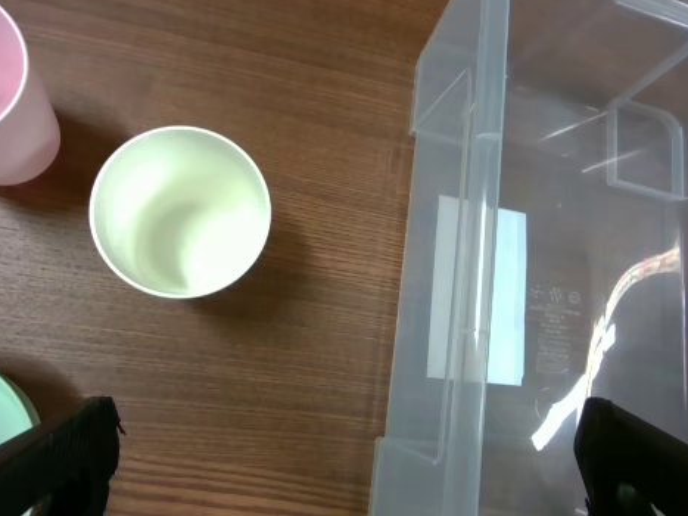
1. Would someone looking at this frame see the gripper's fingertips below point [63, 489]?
no
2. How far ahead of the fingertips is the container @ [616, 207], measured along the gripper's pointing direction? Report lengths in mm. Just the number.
279
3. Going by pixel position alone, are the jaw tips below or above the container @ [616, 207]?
below
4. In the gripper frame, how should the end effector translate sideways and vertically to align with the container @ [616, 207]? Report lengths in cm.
right: 20.9, down: 6.0
